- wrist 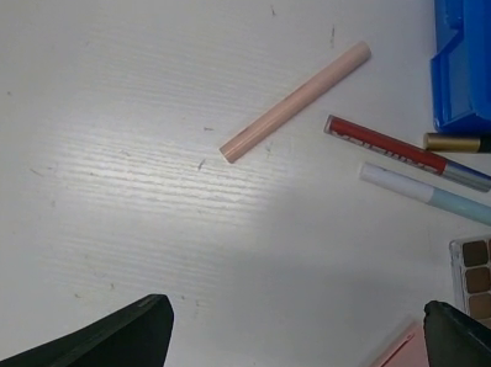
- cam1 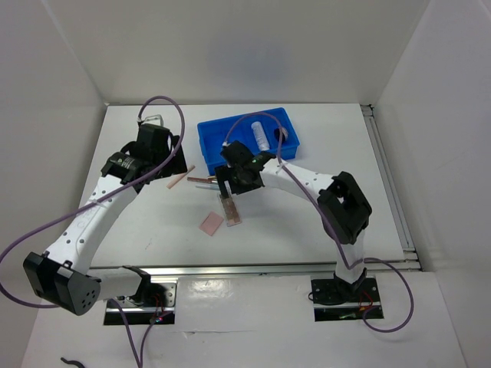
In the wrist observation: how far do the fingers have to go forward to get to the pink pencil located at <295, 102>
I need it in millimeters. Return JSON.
{"value_mm": 225}
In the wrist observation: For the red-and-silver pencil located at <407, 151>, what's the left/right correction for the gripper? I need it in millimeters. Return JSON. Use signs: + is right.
{"right_mm": 72}
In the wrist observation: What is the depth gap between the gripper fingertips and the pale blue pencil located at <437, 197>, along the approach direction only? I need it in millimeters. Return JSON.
{"value_mm": 182}
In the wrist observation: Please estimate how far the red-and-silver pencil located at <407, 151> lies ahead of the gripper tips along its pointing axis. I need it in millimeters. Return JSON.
{"value_mm": 200}
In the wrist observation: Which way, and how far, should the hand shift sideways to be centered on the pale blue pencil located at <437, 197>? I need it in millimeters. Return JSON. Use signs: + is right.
{"right_mm": 96}
